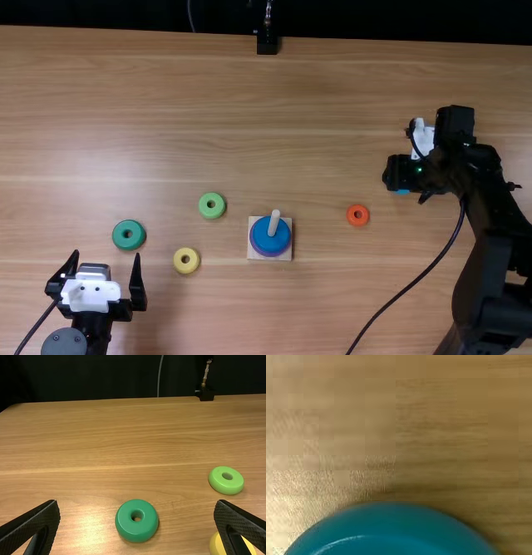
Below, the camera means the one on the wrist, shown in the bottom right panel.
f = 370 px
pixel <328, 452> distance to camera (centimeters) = 9.9
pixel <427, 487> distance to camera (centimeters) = 9.7
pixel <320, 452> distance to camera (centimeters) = 10.0
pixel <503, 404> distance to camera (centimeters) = 9.3
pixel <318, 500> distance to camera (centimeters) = 10.1
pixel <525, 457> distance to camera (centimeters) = 9.3
